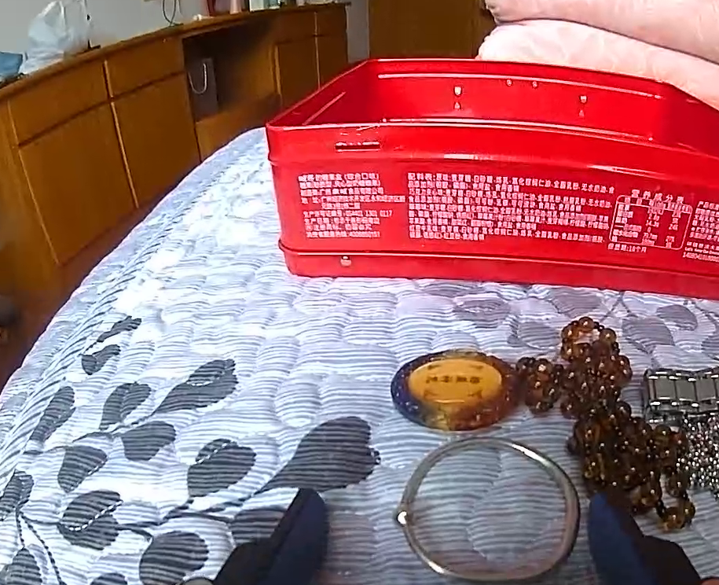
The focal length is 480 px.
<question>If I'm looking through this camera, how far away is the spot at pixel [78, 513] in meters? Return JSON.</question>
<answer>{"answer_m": 0.12}</answer>
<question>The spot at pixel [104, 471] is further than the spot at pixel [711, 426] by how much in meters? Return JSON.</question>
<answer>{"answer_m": 0.03}</answer>
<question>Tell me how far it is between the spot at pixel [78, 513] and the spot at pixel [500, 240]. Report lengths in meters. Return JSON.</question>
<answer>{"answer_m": 0.18}</answer>
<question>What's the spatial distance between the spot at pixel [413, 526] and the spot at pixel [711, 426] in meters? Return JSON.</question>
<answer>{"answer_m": 0.09}</answer>
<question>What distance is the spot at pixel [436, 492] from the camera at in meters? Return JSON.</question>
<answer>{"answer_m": 0.12}</answer>
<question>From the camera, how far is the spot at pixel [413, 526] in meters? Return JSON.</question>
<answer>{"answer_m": 0.11}</answer>
